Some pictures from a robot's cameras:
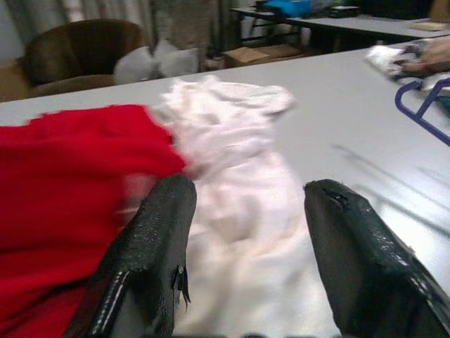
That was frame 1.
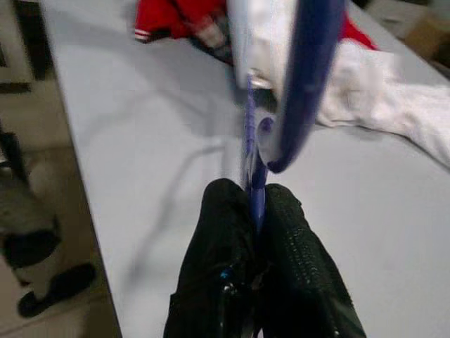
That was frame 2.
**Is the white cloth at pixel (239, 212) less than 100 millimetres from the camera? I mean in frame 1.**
No

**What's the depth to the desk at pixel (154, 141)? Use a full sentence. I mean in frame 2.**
The z-distance from the camera to the desk at pixel (154, 141) is 234 millimetres.

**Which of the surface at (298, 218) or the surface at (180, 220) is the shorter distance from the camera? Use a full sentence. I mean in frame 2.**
In the depth comparison of the surface at (298, 218) and the surface at (180, 220), the closer one is the surface at (298, 218).

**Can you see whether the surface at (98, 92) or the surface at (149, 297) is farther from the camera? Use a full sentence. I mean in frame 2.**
Given the surface at (98, 92) and the surface at (149, 297), the farther one from the lens is the surface at (98, 92).

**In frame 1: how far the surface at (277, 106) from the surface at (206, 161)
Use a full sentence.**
The segment joining the surface at (277, 106) and the surface at (206, 161) has a length of 228 millimetres.

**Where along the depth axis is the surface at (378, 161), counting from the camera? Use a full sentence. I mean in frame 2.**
Relative to the camera, the surface at (378, 161) sits at a depth of 304 millimetres.

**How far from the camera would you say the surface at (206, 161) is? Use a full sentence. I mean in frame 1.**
Looking through the camera, the surface at (206, 161) is about 323 millimetres away.

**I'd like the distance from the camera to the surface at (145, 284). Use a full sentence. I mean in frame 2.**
The z-distance from the camera to the surface at (145, 284) is 170 millimetres.

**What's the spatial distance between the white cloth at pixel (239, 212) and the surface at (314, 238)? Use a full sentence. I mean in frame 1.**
In the real scene, the white cloth at pixel (239, 212) and the surface at (314, 238) are separated by 143 millimetres, point to point.

